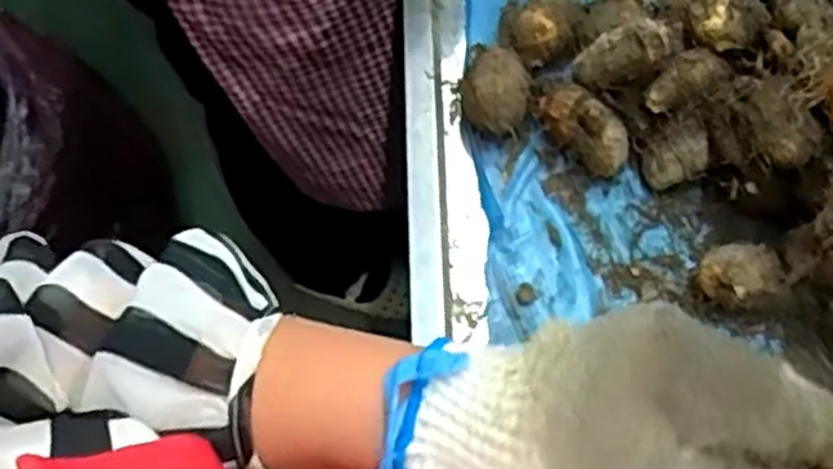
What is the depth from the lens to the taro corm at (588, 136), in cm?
53.5
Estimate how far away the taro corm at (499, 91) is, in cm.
54.9
